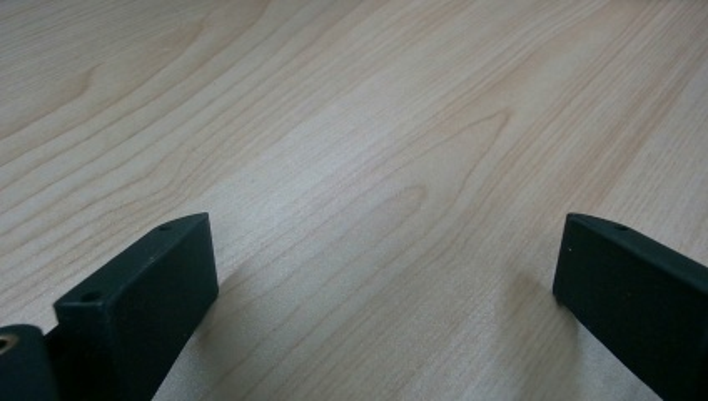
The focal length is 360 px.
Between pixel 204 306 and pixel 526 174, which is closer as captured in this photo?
pixel 204 306

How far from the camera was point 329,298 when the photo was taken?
103 millimetres

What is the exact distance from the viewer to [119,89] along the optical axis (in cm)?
14.7

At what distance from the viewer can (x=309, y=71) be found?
15.4cm

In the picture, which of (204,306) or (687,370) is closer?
(687,370)

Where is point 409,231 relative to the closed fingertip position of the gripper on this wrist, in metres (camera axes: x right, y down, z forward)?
(0.008, 0.002, 0.001)

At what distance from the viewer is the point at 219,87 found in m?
0.148

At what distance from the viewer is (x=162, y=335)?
0.218 ft

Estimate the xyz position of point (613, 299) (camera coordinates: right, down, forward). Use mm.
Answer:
(53, 20, 73)

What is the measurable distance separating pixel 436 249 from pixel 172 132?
104 mm

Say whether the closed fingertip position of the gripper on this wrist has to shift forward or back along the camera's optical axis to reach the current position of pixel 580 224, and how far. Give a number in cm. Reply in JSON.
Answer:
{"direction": "back", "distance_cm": 3.3}

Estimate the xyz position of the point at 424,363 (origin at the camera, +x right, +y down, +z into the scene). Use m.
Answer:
(0.018, 0.042, 0.094)

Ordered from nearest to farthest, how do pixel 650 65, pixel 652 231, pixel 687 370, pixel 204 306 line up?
pixel 687 370 → pixel 204 306 → pixel 652 231 → pixel 650 65

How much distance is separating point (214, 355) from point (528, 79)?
15.5 centimetres

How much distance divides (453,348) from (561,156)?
8.2 centimetres

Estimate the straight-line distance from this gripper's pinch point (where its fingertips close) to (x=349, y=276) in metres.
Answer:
0.020

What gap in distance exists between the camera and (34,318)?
99mm

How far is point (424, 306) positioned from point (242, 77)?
0.382 feet

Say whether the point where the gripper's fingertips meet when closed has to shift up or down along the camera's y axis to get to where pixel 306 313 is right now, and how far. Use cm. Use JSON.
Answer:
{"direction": "down", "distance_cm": 2.4}

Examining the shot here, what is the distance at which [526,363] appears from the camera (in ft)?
0.310

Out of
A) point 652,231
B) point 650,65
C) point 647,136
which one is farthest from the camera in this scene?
point 650,65

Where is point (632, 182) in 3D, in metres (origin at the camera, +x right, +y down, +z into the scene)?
(0.097, -0.006, 0.125)

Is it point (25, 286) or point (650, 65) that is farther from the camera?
point (650, 65)

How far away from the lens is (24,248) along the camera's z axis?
0.362 ft

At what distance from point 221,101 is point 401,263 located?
0.314 feet

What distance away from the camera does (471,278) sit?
10.6 centimetres

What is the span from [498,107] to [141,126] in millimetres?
139
